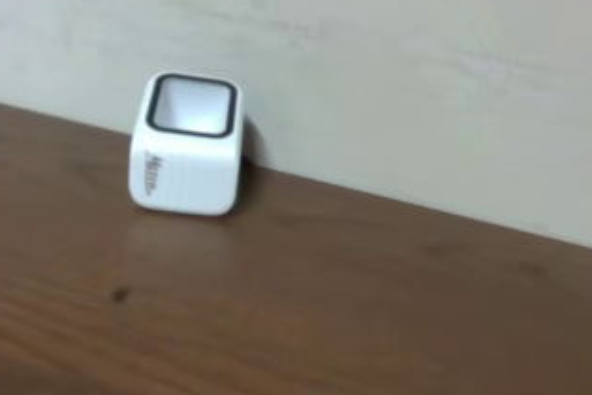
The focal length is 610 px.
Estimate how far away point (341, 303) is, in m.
0.436
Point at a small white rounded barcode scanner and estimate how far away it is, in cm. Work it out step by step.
Position in the image: (185, 145)
Edge pixels: (131, 138), (240, 149)
Apparent size = sqrt((240 - 131)^2 + (149 - 138)^2) = 110 px
Real size ≈ 8.6 cm
Distance from the camera = focal length * real size / apparent size = 610 * 8.6 / 110 = 47.7 cm
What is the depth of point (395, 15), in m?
0.532
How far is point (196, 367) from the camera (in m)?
0.356
